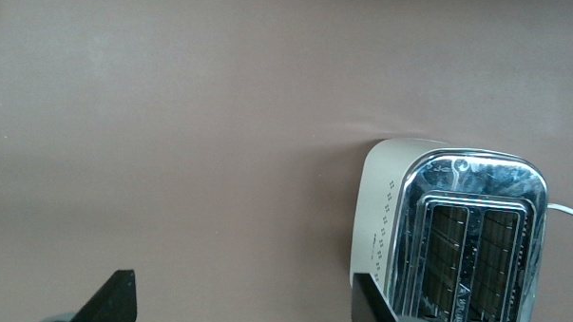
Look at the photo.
<question>Robot, is the toaster at pixel <449, 223> under 20cm from your finger tips? True or false?</question>
<answer>false</answer>
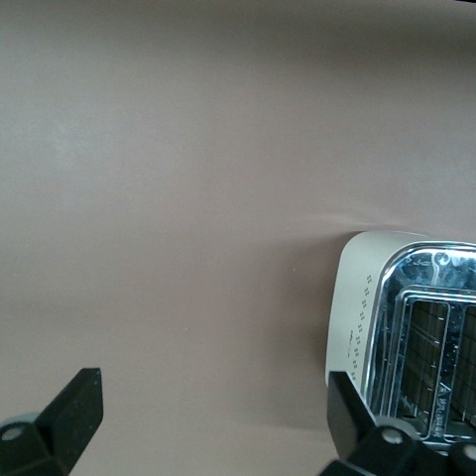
<question>Robot, is the toaster at pixel <429, 319> under 48cm from your finger tips? True or false?</question>
<answer>true</answer>
